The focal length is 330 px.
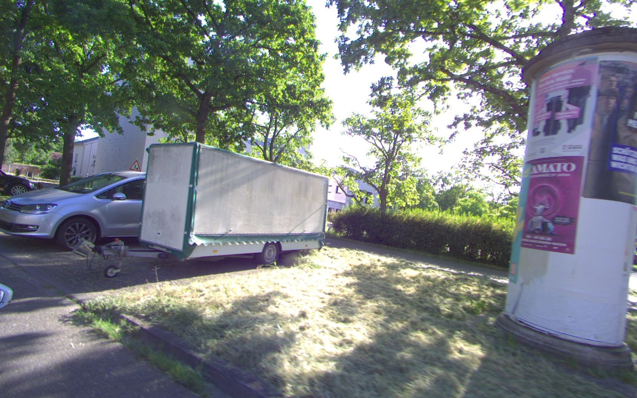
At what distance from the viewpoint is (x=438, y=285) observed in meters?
7.60

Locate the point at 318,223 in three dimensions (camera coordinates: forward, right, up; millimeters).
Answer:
(8850, -29, -401)

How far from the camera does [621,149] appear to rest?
159 inches

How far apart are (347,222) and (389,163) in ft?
12.5

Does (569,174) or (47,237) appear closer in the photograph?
(569,174)

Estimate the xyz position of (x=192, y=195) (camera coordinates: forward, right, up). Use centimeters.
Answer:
(557, -217, 20)

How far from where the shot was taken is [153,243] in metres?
6.07

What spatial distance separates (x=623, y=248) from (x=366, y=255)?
25.2 feet

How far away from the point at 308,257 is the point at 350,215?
9942mm

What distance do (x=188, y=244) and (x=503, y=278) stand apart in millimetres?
10135

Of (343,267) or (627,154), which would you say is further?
(343,267)

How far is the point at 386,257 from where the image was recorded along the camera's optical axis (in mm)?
12660

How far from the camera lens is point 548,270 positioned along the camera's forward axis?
4303mm

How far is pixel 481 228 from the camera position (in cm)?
1457

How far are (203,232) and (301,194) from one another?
2.88m

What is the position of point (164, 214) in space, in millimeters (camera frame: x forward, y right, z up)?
(5939, -2824, -118)

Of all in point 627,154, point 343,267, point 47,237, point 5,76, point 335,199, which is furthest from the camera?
point 335,199

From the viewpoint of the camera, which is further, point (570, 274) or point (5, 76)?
point (5, 76)

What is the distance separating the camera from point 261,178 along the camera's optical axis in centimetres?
690

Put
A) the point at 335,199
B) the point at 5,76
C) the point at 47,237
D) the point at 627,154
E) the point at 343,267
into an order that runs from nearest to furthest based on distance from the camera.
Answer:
the point at 627,154 < the point at 47,237 < the point at 343,267 < the point at 5,76 < the point at 335,199

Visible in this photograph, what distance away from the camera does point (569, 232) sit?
164 inches

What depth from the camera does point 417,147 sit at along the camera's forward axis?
747 inches

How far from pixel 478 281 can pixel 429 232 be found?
7319 mm
